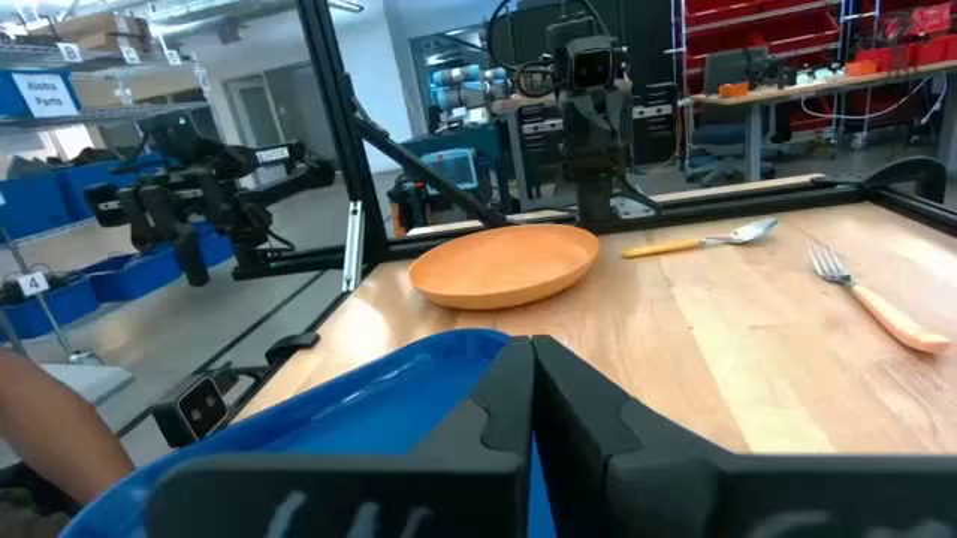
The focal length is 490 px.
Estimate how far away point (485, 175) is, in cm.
264.8
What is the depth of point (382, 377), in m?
0.44
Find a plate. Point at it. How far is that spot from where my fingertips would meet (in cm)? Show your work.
Where the fingertips would meet: at (528, 353), depth ≈ 10.9 cm
Plate: at (503, 268), depth ≈ 64.5 cm
Ahead = object depth - fingertip depth = 64.5 - 10.9 = 53.6 cm
Right of the fingertips ≈ 1.8 cm
Down from the fingertips ≈ -2.2 cm
Distance = √(ahead² + right² + down²) = √(53.6² + 1.8² + (-2.2)²) = 53.7 cm
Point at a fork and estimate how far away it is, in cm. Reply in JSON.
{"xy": [929, 342], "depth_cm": 33.5}
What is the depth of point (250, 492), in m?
0.04
